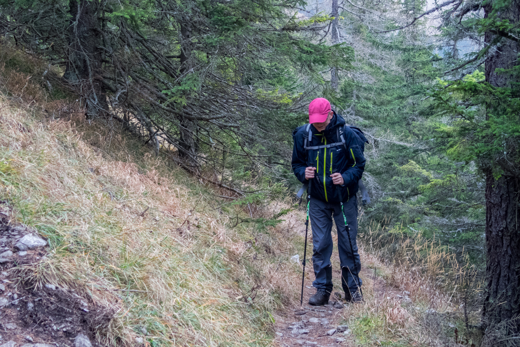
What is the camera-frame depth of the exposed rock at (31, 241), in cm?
282.6
